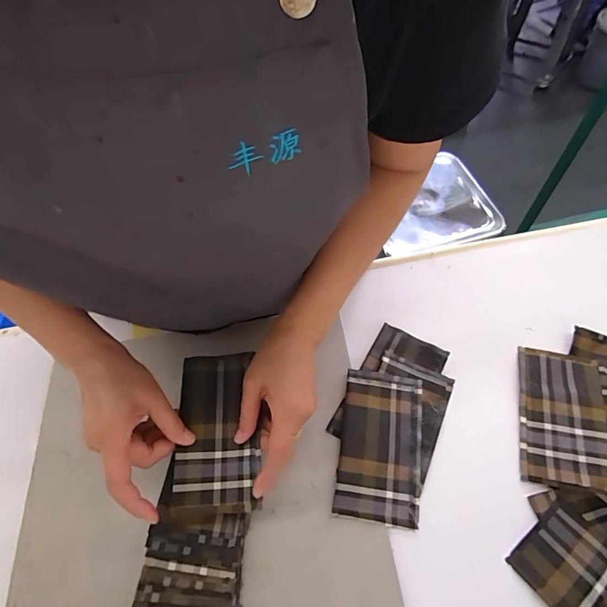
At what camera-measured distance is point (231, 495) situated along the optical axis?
0.365 m

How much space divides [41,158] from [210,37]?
99 mm

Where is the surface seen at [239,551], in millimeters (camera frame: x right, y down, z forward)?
(-60, 235, 371)

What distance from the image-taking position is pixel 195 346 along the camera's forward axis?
54.9cm

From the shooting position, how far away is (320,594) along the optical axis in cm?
35.5

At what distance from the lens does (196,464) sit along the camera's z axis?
372 millimetres

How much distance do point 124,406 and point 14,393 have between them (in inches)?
9.57

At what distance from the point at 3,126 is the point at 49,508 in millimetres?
395

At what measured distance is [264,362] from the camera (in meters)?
0.373

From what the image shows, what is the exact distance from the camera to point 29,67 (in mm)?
154

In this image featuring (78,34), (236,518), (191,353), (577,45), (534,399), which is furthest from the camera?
(577,45)

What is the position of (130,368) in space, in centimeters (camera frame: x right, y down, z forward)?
(-15.8, 6.0, 35.7)

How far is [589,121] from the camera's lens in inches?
39.60

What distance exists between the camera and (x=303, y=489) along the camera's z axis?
0.405 m

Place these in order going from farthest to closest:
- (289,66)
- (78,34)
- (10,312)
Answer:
(10,312), (289,66), (78,34)

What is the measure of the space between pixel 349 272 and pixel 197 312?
0.519 feet

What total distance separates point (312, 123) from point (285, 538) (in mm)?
373

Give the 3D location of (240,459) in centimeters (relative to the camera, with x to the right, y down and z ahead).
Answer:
(-6.1, 15.1, 37.9)

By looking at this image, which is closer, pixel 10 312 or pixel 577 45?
pixel 10 312

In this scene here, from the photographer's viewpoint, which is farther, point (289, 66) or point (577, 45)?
point (577, 45)

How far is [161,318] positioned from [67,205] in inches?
7.68

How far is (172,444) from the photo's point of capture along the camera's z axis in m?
0.371

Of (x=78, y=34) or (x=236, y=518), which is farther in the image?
(x=236, y=518)
